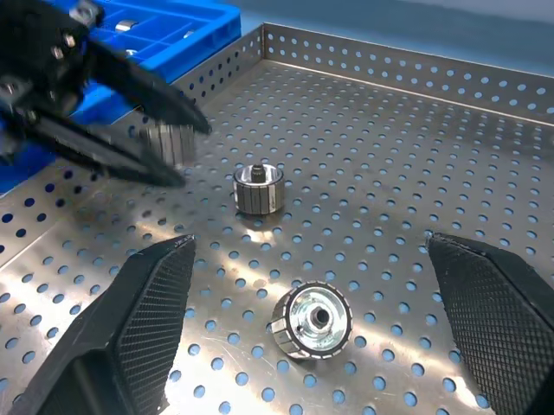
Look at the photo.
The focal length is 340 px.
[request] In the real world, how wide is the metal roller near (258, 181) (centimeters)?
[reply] 3.5
